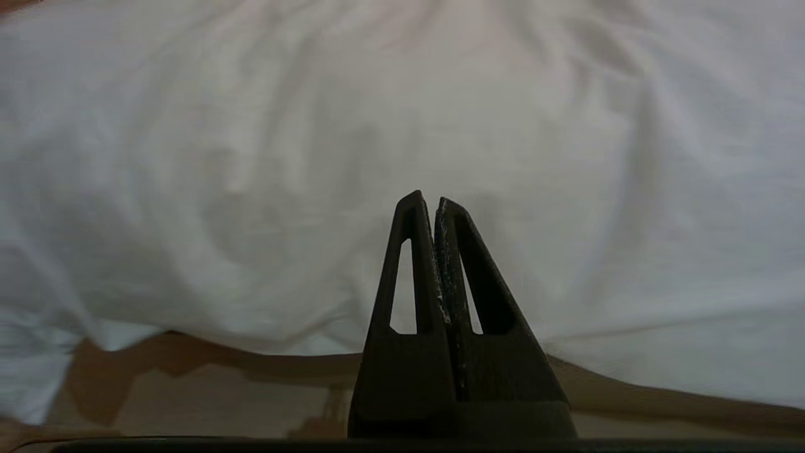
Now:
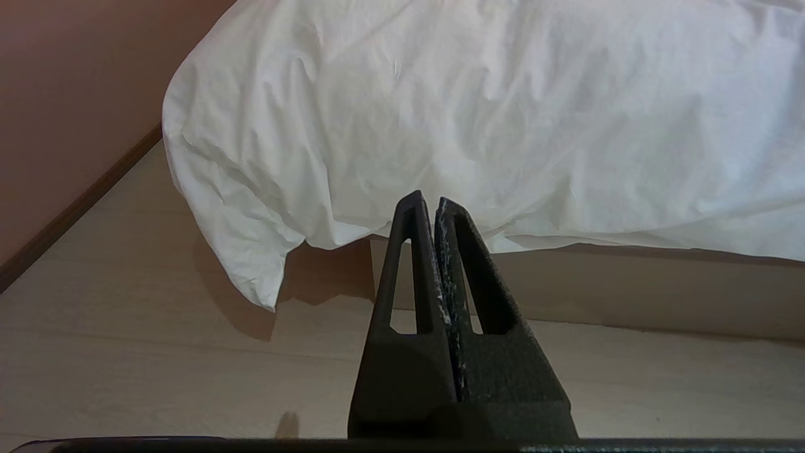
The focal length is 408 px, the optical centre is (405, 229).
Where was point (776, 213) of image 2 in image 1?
[622, 338]
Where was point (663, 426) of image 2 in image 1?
out of view
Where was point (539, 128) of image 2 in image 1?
[304, 227]
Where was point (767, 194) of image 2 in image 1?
[600, 321]
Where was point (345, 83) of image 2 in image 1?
[52, 169]
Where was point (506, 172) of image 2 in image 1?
[277, 279]
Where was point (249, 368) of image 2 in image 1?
out of view
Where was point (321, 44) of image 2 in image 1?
[21, 116]
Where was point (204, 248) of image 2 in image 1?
hidden
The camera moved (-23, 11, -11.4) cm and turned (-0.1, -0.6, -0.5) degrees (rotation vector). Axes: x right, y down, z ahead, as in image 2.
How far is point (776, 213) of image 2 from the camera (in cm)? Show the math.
Match in image 1: (622, 338)
Lens distortion: small
Without the rotation = (622, 338) rotated by (0.1, 0.6, 0.5) degrees = (626, 340)
Parallax in x = 626 - 776 = -150 px
Pixels from centre = 626 - 405 = 221 px
Depth = (focal length * move right - pixels from centre * move ahead) / parallax = (408 * (-23) - 221 * (-11.4)) / (-150) = (-9384 - (-2519.4)) / (-150) = -6864.6 / (-150) = 45.8 cm
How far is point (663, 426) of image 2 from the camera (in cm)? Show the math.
Match in image 1: out of view, so can't triangulate
Depth by eye: about 69.9 cm
